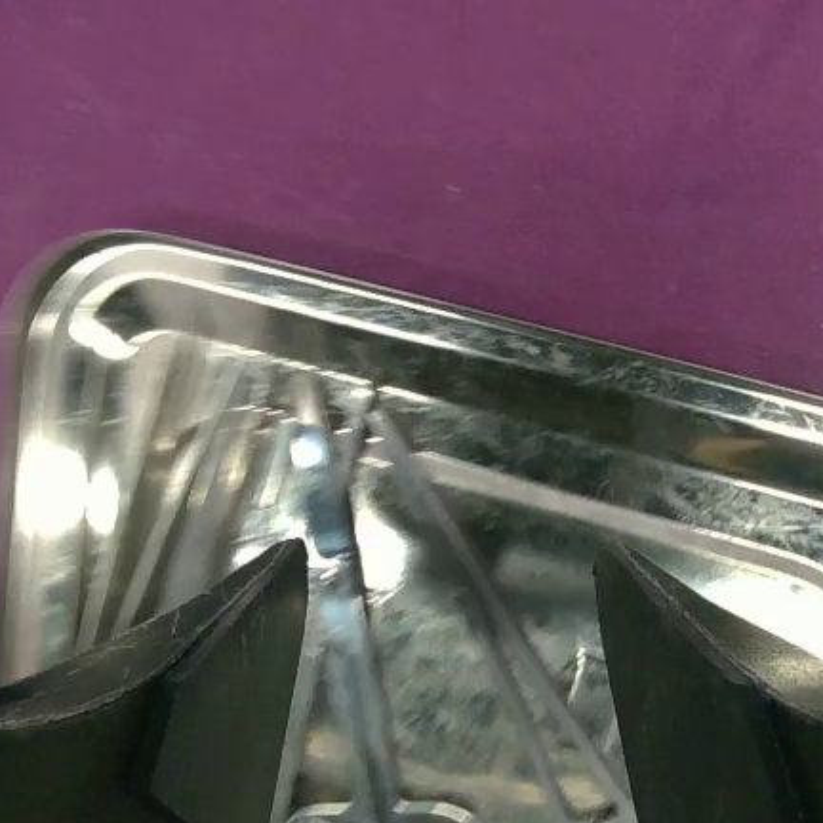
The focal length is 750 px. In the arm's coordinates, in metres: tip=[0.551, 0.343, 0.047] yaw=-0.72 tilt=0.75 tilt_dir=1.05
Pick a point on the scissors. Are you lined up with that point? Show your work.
Scissors: pixel (389, 820)
Where the gripper would land if lowered straight down: (469, 534)
Gap right in the image ~ -0.021 m
Gap up in the image ~ -0.077 m
Image right, in the arm's axes = (cos(yaw), sin(yaw)) = (cos(-0.72), sin(-0.72)) = (0.752, -0.659)
Image up, in the arm's axes = (-sin(yaw), cos(yaw)) = (0.659, 0.752)
Move = gap right * image right + gap up * image up = -0.021 * (0.752, -0.659) + (-0.077) * (0.659, 0.752) = (-0.067, -0.044) m
Target = tip + move = (0.551, 0.343) + (-0.067, -0.044) = (0.484, 0.299) m
Length of the move = sqrt((-0.067)**2 + (-0.044)**2) = 0.080 m
Lined up (within 0.02 m)? 0.080 >= 0.02, so no
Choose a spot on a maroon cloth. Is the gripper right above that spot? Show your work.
Maroon cloth: pixel (791, 191)
Where the gripper would land if lowered straight down: (469, 534)
Gap right in the image ~ 0.064 m
Gap up in the image ~ 0.072 m
Image right, in the arm's axes = (cos(yaw), sin(yaw)) = (cos(-0.72), sin(-0.72)) = (0.752, -0.659)
Image up, in the arm's axes = (-sin(yaw), cos(yaw)) = (0.659, 0.752)
Move = gap right * image right + gap up * image up = 0.064 * (0.752, -0.659) + 0.072 * (0.659, 0.752) = (0.096, 0.012) m
Target = tip + move = (0.551, 0.343) + (0.096, 0.012) = (0.647, 0.355) m
Length of the move = sqrt(0.096**2 + 0.012**2) = 0.097 m
Lined up (within 0.02 m)? 0.097 >= 0.02, so no
